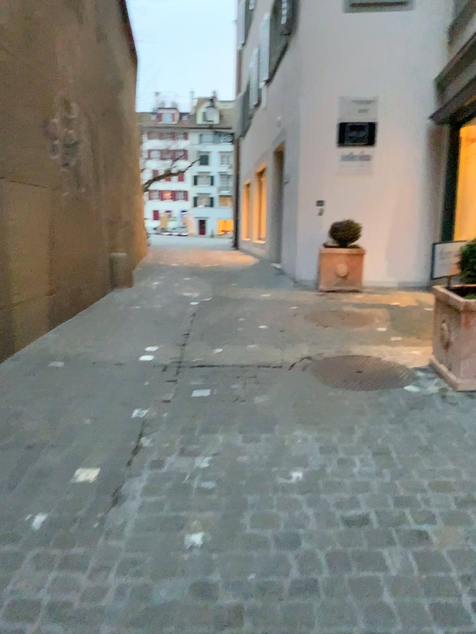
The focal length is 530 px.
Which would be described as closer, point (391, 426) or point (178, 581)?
point (178, 581)

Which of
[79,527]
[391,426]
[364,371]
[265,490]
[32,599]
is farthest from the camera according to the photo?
[364,371]

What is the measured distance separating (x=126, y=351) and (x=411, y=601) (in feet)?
8.91

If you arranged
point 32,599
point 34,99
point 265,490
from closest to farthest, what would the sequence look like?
point 32,599
point 265,490
point 34,99

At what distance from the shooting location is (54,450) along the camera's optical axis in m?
2.40

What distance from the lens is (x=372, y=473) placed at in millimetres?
2217

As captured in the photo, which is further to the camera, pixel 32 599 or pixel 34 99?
pixel 34 99

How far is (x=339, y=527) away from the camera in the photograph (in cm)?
187

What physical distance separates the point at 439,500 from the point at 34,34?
424 cm

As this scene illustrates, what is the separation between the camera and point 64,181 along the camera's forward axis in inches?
180

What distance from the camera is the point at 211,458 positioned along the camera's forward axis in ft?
7.78

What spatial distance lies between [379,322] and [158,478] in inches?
121

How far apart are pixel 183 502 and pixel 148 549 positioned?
0.28 metres

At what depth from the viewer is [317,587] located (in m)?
1.59

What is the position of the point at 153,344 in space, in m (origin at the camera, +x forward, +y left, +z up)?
(4.07, 0.65, -0.27)

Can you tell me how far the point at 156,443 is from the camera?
8.26ft

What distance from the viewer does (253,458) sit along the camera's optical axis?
2361 mm

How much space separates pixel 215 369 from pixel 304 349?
2.55ft

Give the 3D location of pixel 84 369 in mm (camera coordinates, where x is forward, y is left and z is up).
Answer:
(3424, 996, -385)

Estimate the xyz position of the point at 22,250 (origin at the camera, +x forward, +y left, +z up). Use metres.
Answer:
(3.80, 1.55, 0.43)

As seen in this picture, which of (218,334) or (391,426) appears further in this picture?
(218,334)

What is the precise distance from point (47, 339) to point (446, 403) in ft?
9.43

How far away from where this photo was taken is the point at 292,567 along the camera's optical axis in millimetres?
1680
